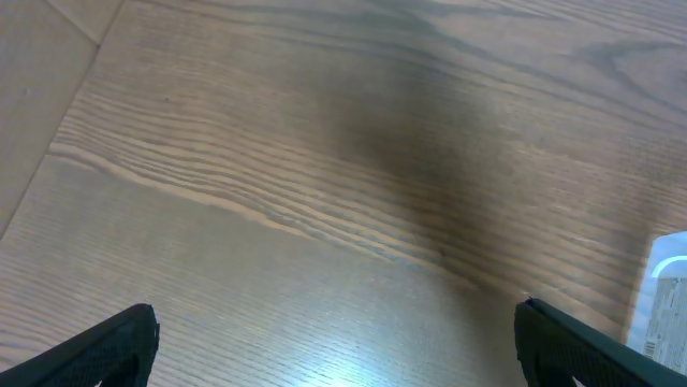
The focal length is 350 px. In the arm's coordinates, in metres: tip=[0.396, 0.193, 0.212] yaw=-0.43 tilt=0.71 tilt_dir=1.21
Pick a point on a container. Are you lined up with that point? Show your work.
Container: pixel (670, 290)
Going straight down, the gripper lands at: (357, 294)
Gap right in the image ≈ 0.266 m
Gap up in the image ≈ 0.007 m
Image right, in the arm's axes = (cos(yaw), sin(yaw)) = (cos(-0.43), sin(-0.43)) = (0.909, -0.417)
Image up, in the arm's axes = (-sin(yaw), cos(yaw)) = (0.417, 0.909)
Move = gap right × image right + gap up × image up = 0.266 × (0.909, -0.417) + 0.007 × (0.417, 0.909) = (0.245, -0.105) m
New position = tip + move = (0.396, 0.193) + (0.245, -0.105) = (0.641, 0.088) m
Distance to move = √(0.245² + (-0.105)²) = 0.267 m
Lined up (within 0.02 m)? 0.267 ≥ 0.02, so no
